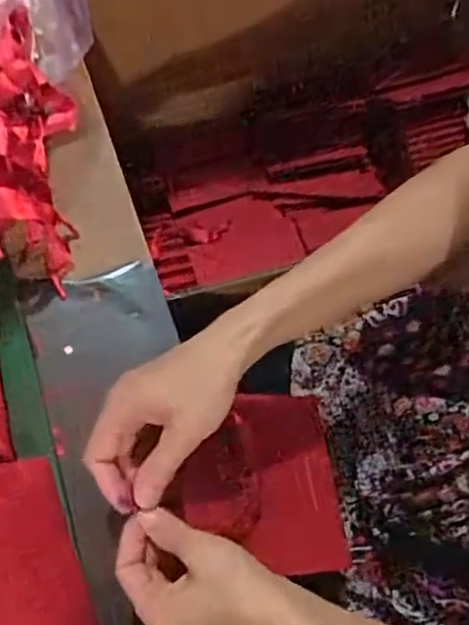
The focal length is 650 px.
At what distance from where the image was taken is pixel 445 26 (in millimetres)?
945

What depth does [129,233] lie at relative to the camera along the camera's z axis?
546 mm

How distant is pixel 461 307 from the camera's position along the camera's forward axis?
53.9cm

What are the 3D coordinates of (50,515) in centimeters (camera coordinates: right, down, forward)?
(-13.3, 14.8, 44.7)

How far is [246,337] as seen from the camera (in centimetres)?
41.4

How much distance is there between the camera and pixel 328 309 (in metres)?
0.440

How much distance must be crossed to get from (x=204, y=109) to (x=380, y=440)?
0.568 m

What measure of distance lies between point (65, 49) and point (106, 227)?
5.98 inches

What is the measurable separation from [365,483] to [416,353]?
119 mm

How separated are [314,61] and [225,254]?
0.977 ft

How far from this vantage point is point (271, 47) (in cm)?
89.9

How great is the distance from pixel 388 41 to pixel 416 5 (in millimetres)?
52

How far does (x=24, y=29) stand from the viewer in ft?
1.832

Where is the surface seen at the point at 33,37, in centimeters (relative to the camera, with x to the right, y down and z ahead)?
(-16.5, -21.6, 57.2)

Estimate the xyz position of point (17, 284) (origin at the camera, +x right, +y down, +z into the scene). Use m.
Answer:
(-0.170, -0.017, 0.514)

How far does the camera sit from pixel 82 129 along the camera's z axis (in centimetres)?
56.4

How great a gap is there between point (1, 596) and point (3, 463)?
9.0 cm

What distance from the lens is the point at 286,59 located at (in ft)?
3.030
